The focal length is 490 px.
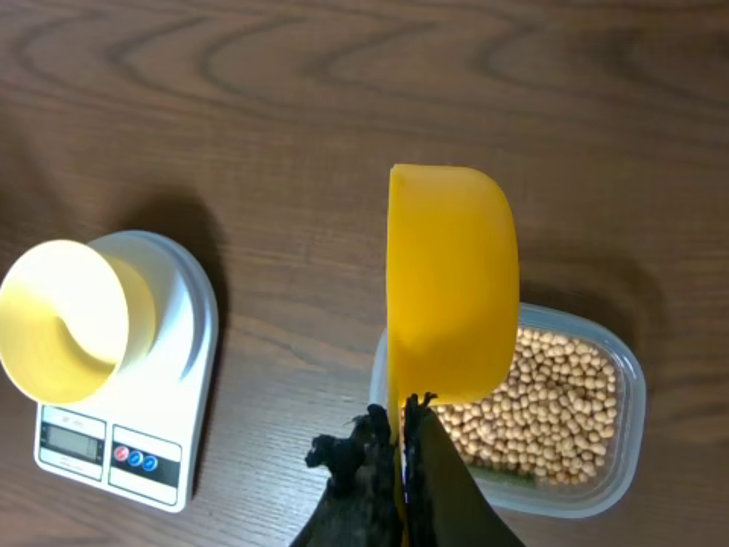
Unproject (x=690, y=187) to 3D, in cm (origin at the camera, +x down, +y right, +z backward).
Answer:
(-6.0, 23.0, -33.6)

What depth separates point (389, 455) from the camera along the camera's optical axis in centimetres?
7.8

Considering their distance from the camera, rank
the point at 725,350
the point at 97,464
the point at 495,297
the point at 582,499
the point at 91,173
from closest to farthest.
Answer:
1. the point at 495,297
2. the point at 582,499
3. the point at 725,350
4. the point at 97,464
5. the point at 91,173

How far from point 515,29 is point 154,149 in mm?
319

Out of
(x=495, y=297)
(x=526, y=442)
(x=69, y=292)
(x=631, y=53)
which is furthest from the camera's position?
(x=69, y=292)

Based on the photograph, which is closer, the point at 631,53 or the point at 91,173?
the point at 631,53

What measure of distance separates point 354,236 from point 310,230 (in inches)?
1.47

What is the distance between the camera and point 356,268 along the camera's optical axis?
1.288 feet

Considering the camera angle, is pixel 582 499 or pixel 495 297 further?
pixel 582 499

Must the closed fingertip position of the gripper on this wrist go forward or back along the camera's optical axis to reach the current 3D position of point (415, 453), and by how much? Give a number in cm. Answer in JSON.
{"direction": "back", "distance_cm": 2.0}

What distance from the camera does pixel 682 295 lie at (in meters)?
0.334

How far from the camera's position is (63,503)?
453mm

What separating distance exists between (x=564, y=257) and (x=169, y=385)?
317 millimetres

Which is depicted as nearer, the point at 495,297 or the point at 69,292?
the point at 495,297

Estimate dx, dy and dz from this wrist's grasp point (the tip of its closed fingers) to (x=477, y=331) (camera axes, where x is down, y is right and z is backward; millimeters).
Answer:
(-22, 20, -5)

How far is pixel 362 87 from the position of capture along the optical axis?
1.302ft

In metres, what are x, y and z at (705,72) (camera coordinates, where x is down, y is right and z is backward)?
(-0.143, 0.242, -0.337)

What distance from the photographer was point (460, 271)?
3.94 inches

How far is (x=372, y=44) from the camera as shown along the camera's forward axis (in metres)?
0.396

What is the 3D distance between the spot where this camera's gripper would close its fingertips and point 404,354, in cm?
1.9

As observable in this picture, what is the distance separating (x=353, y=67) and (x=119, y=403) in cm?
33.7

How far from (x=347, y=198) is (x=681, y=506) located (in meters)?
0.328

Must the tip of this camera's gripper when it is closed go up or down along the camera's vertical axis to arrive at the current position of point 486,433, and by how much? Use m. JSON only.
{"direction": "down", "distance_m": 0.067}

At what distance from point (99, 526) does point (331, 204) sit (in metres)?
0.352

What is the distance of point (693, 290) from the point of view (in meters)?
0.333

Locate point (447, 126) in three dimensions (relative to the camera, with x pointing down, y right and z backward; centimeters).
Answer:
(-11.4, 6.5, -37.9)

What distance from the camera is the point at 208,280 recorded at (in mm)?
414
